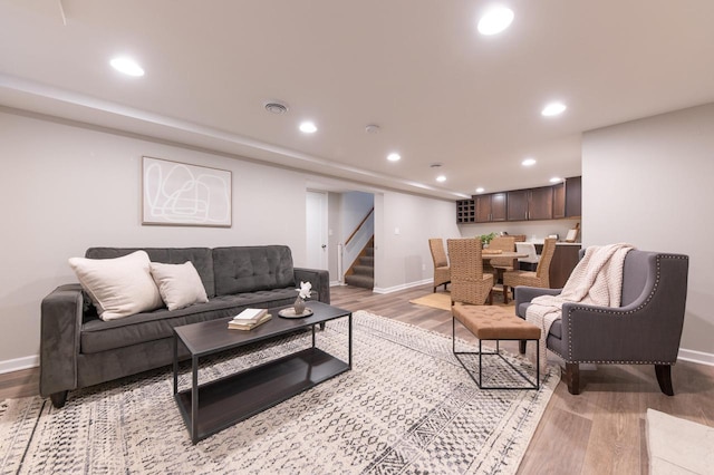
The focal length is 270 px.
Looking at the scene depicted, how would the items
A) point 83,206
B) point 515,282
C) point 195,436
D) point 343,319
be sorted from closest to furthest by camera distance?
point 195,436
point 83,206
point 343,319
point 515,282

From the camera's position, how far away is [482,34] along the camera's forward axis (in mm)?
1508

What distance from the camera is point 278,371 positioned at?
6.70 ft

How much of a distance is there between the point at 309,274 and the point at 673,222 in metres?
3.53

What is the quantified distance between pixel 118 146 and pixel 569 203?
6.74 meters

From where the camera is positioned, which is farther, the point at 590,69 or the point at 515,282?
the point at 515,282

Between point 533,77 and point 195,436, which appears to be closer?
point 195,436

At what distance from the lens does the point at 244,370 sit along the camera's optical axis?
2.02 meters

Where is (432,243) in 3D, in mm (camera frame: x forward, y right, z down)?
(5395, 1503, 122)

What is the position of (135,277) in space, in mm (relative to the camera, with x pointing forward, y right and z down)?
(2150, -1761, 315)

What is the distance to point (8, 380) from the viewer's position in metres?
2.02

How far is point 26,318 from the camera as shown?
2.24 m

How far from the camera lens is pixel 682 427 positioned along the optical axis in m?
1.49

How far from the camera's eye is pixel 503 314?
217 centimetres

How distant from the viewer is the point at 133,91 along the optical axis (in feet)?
6.91

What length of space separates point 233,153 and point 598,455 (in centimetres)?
397

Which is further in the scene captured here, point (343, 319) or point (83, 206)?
point (343, 319)

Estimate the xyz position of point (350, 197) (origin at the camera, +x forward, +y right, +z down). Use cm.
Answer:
(631, -14, -92)

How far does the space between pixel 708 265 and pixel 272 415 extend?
143 inches

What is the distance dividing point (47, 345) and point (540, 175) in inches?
250

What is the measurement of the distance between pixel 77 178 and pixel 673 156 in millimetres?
5333

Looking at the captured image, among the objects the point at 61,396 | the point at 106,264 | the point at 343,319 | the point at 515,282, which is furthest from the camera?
the point at 515,282

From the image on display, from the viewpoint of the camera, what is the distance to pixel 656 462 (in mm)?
1255
